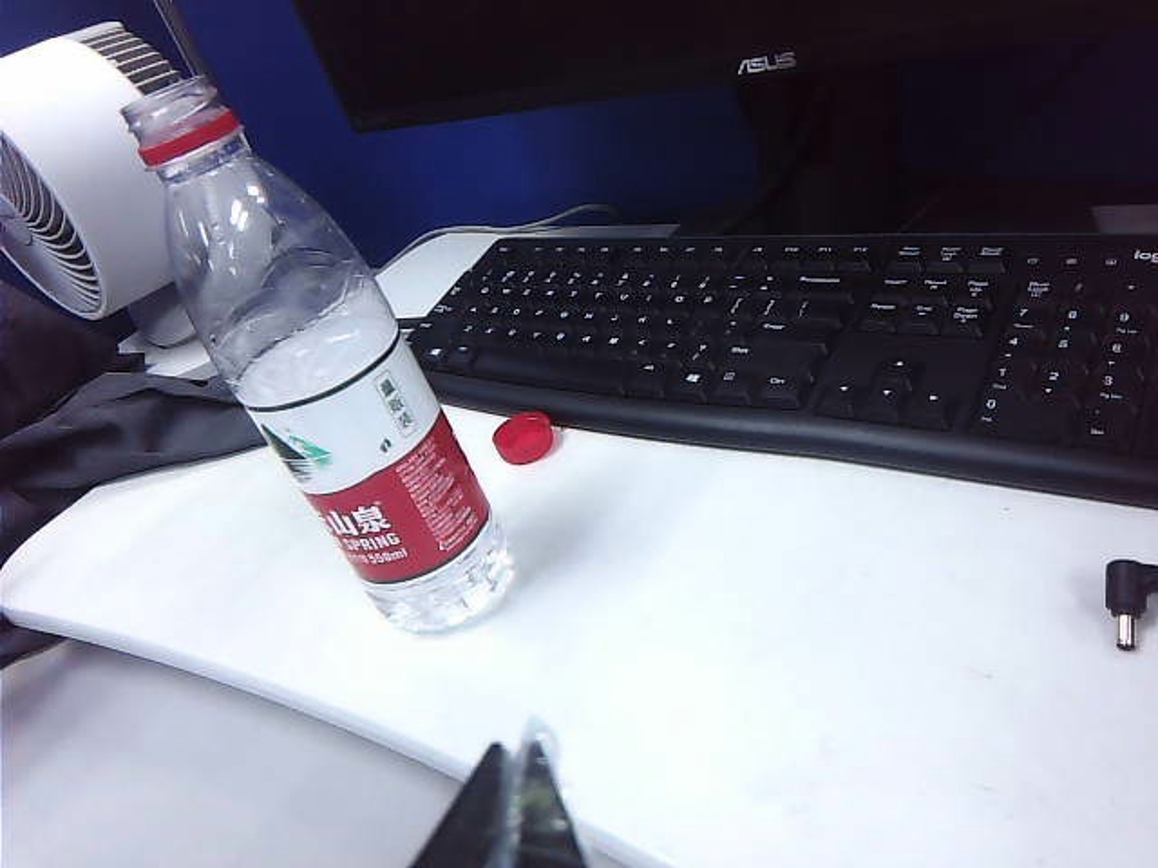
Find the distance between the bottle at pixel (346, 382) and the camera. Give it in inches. Approx. 11.2 inches.
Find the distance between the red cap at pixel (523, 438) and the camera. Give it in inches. Approx. 17.6 inches.
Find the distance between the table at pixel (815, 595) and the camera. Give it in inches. Approx. 12.6 inches.
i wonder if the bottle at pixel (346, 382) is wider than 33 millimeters Yes.
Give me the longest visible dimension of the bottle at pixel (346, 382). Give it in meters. Approx. 0.225 meters.
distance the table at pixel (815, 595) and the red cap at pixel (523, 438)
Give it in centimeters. Approx. 18.7 centimeters.
